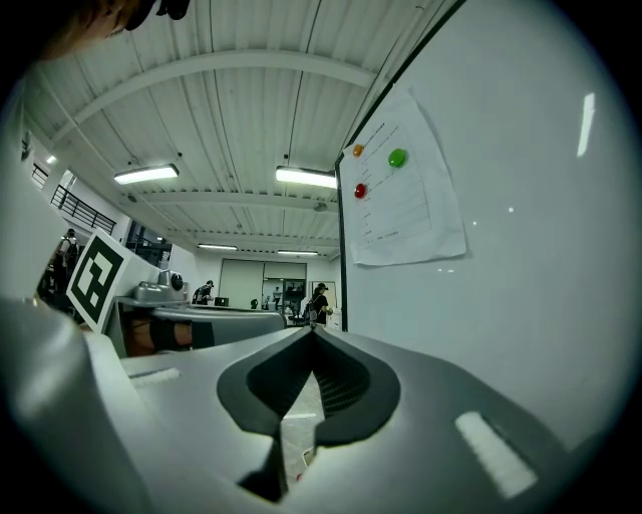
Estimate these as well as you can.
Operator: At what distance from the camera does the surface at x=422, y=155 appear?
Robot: I'd say 15.7 centimeters.
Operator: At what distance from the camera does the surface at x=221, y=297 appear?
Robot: I'd say 424.2 centimeters.
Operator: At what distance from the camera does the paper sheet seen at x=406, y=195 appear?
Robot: I'd say 18.8 centimeters.
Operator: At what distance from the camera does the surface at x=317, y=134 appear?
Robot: I'd say 136.3 centimeters.
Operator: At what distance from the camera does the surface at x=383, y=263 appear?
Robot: I'd say 22.7 centimeters.
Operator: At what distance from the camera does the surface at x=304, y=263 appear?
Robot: I'd say 464.8 centimeters.
